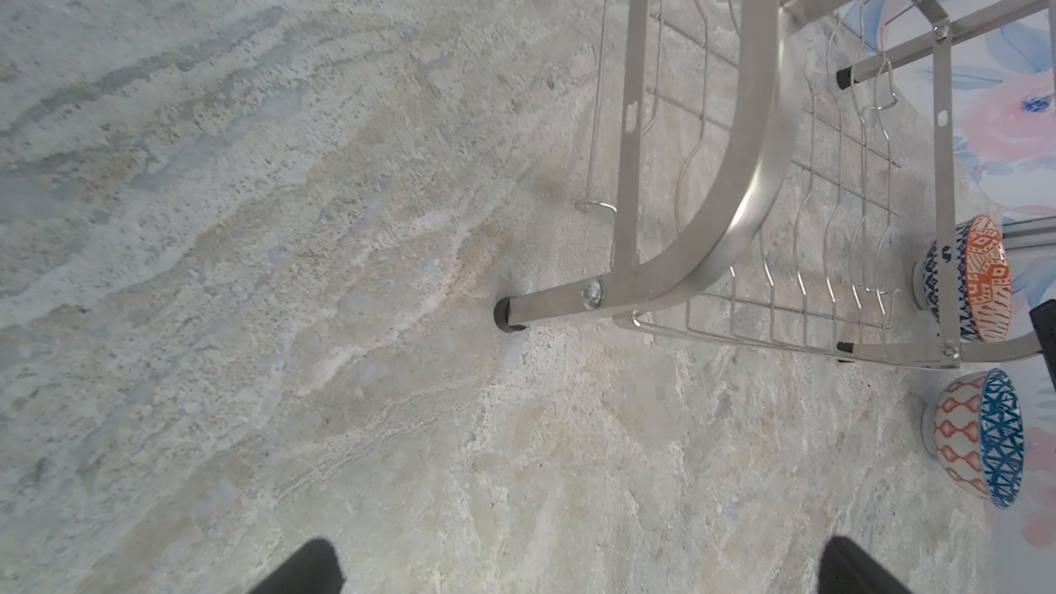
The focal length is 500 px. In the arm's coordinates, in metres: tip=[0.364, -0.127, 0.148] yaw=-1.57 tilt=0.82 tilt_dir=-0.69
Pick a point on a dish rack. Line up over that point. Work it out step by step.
Dish rack: at (760, 200)
Spot straight below the gripper: (387, 453)
Offset right in the image ≈ 0.057 m
Offset up in the image ≈ 0.075 m
Image right, in the arm's axes = (cos(yaw), sin(yaw)) = (cos(-1.57), sin(-1.57)) = (0.001, -1.000)
Image up, in the arm's axes = (-sin(yaw), cos(yaw)) = (1.000, 0.001)
Move = offset right × image right + offset up × image up = 0.057 × (0.001, -1.000) + 0.075 × (1.000, 0.001) = (0.075, -0.057) m
Goal = tip + move = (0.364, -0.127) + (0.075, -0.057) = (0.439, -0.184) m
Length of the move = √(0.075² + (-0.057)²) = 0.094 m
Lined up already (within 0.02 m)? 0.094 ≥ 0.02, so no
